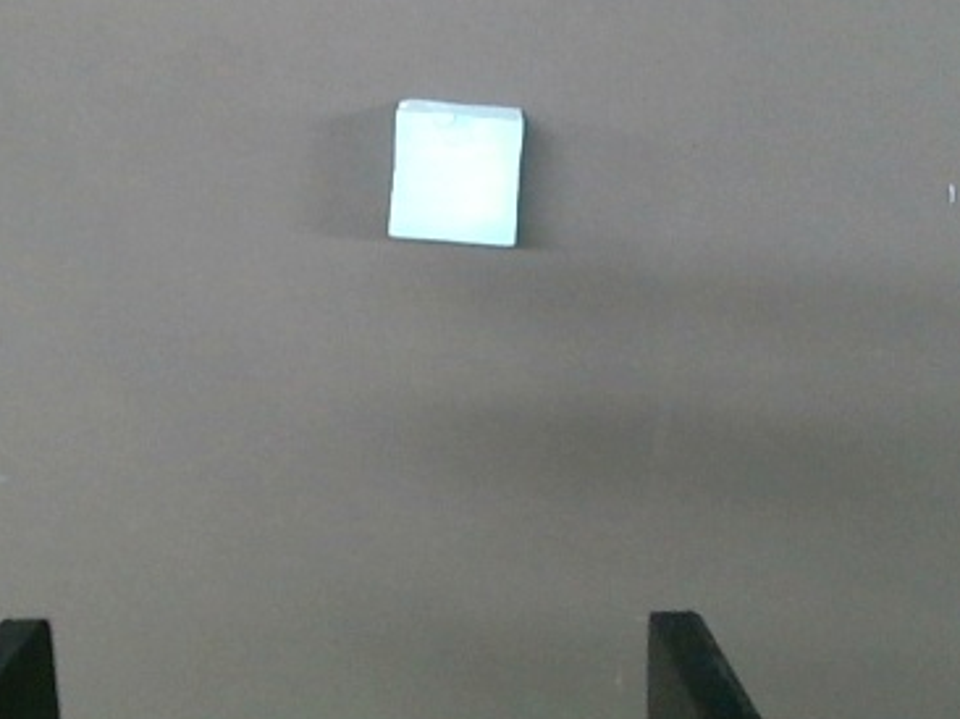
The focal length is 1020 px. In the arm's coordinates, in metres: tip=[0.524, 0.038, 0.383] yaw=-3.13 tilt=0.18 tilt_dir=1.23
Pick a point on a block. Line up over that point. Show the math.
Block: pixel (455, 148)
Where the gripper would land: (446, 226)
Gap right in the image ≈ 0.007 m
Gap up in the image ≈ 0.048 m
Image right, in the arm's axes = (cos(yaw), sin(yaw)) = (cos(-3.13), sin(-3.13)) = (-1.000, -0.012)
Image up, in the arm's axes = (-sin(yaw), cos(yaw)) = (0.012, -1.000)
Move = gap right · image right + gap up · image up = 0.007 · (-1.000, -0.012) + 0.048 · (0.012, -1.000) = (-0.006, -0.048) m
New position = tip + move = (0.524, 0.038) + (-0.006, -0.048) = (0.518, -0.010) m
Length of the move = √((-0.006)² + (-0.048)²) = 0.048 m
Lined up before the move (within 0.02 m)? 0.048 ≥ 0.02, so no
